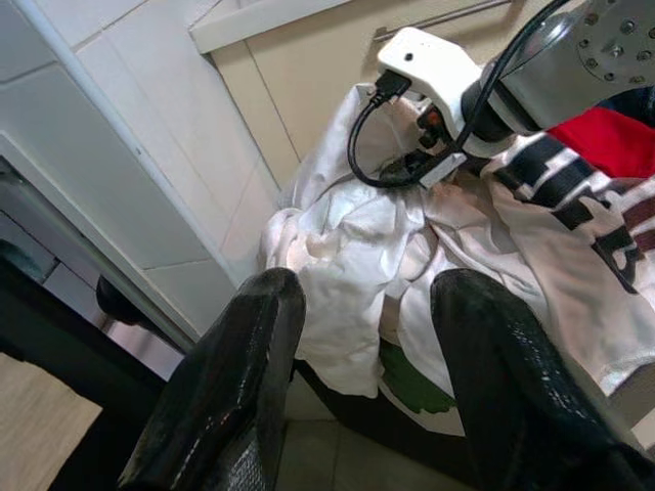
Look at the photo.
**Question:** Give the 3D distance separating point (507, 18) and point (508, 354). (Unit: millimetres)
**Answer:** 599 mm.

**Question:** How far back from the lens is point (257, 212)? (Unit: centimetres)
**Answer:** 68.2 cm.

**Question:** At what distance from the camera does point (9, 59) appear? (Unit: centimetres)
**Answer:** 38.8 cm.

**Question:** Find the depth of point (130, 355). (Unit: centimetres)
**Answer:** 63.1 cm.

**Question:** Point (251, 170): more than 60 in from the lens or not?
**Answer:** No.

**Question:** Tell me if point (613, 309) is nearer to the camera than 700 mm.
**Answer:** Yes.

